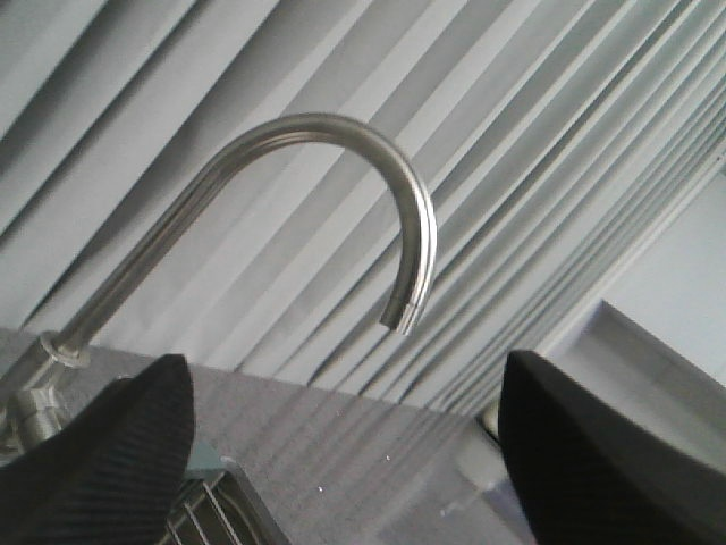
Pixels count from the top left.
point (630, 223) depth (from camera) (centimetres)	185
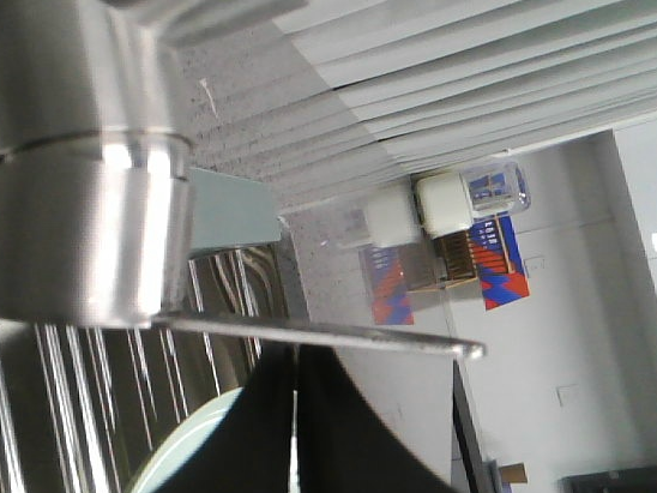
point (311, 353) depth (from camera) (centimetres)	11
